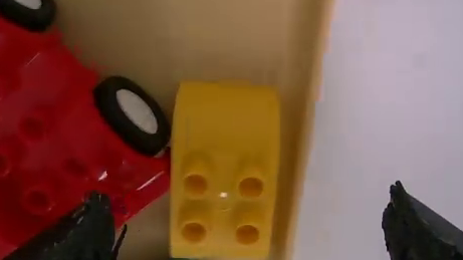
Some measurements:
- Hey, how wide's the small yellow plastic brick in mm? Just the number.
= 31
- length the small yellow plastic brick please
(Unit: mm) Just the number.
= 55
